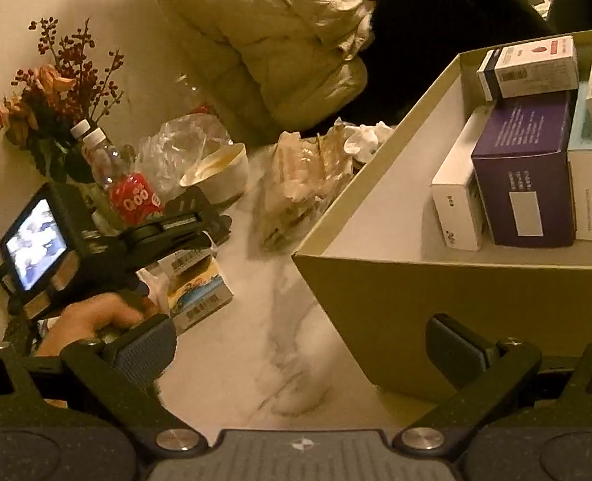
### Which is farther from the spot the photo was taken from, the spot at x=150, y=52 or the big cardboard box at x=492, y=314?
the spot at x=150, y=52

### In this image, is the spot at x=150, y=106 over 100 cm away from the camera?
no

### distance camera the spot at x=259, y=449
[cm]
5.2 cm

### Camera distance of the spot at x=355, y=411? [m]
0.258 m

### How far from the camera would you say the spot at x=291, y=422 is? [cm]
27.2 cm

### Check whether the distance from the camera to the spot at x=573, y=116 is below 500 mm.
yes

